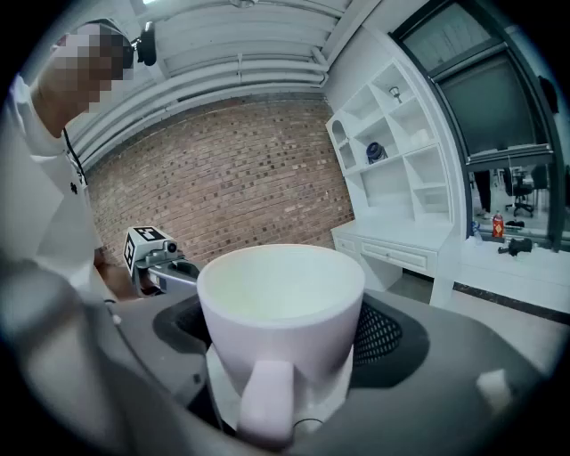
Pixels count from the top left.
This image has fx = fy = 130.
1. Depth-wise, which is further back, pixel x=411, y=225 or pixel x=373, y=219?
Pixel x=373, y=219 is further.
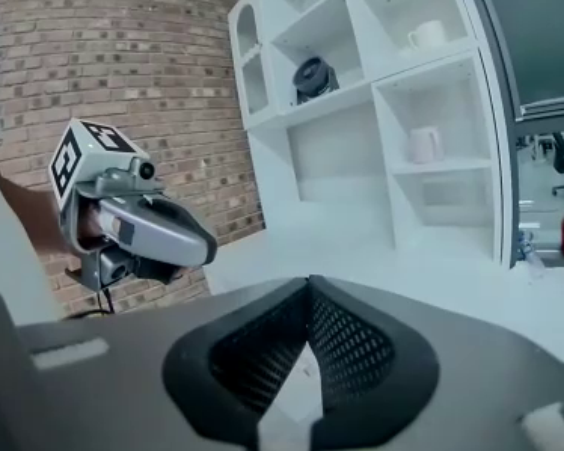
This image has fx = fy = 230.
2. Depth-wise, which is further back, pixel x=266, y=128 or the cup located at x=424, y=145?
Pixel x=266, y=128 is further.
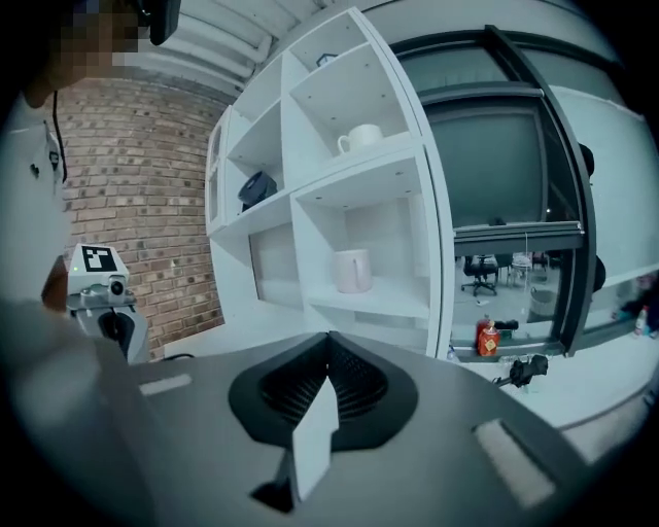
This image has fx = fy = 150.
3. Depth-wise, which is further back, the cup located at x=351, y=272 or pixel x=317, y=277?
Pixel x=317, y=277 is further.
